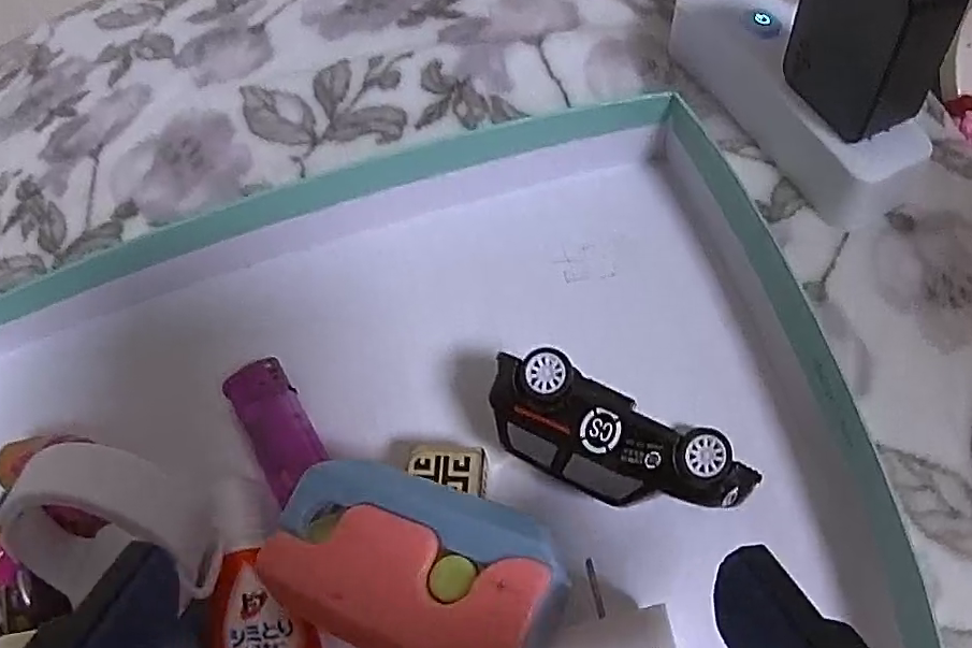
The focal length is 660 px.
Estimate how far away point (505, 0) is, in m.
0.28
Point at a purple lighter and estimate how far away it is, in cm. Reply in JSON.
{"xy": [281, 435], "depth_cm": 18.8}
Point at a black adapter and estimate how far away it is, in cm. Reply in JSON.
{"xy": [879, 18], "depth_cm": 14.2}
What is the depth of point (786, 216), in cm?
20.9
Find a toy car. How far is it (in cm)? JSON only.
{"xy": [568, 426], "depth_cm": 15.7}
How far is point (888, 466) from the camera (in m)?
0.17
